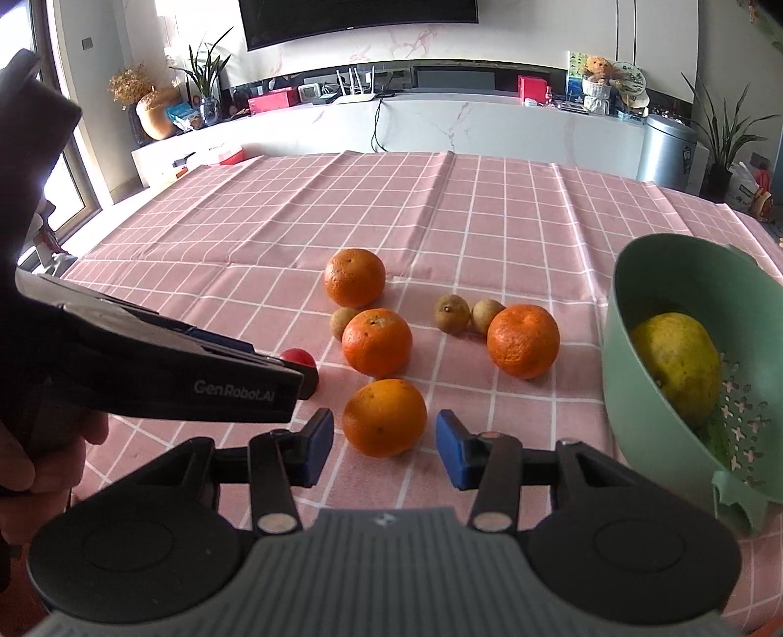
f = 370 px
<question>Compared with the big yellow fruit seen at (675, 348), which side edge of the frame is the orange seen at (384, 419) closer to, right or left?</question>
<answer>Left</answer>
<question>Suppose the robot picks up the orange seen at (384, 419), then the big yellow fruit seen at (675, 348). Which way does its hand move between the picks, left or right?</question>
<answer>Right</answer>
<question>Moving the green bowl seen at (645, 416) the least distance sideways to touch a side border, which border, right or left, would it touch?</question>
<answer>Right</answer>
